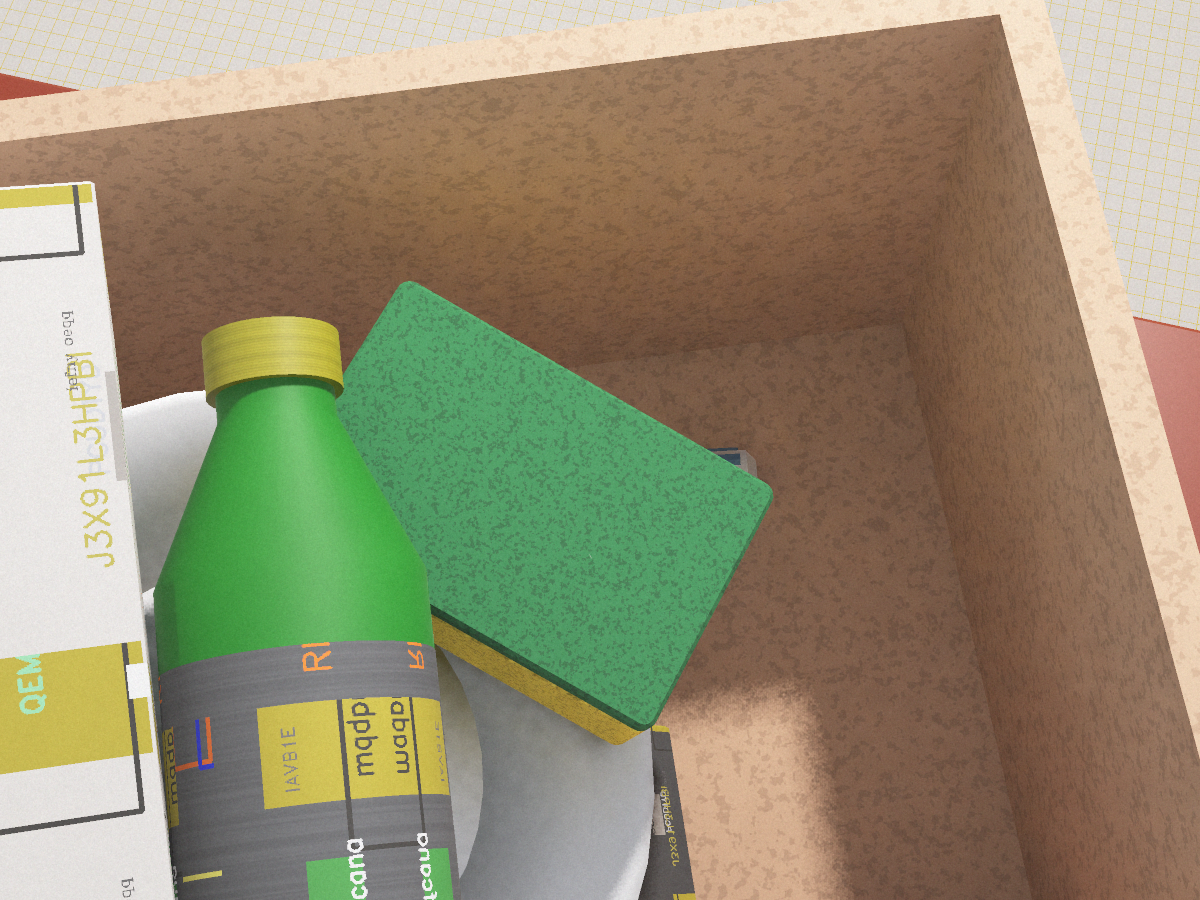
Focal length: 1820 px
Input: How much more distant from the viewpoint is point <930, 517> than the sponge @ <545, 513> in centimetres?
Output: 13.9cm
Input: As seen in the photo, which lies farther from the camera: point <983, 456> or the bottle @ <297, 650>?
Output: Point <983, 456>
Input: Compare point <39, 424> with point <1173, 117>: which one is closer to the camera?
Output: Point <39, 424>
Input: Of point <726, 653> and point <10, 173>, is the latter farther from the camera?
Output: No
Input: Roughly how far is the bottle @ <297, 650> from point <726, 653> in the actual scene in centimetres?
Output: 21.4cm
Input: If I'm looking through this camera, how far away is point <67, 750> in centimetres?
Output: 31.3cm
